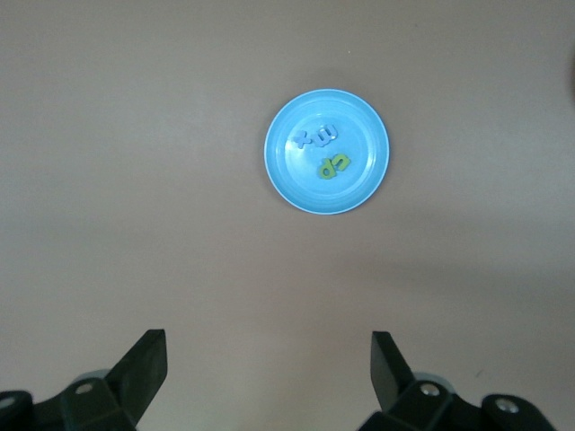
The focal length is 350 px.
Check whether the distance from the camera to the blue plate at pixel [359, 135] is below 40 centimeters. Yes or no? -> No.
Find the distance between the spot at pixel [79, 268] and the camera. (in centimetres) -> 65.0 centimeters.
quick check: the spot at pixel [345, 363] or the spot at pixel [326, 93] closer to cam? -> The spot at pixel [326, 93].
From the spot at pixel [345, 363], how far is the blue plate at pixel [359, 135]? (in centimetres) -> 40.8 centimeters.
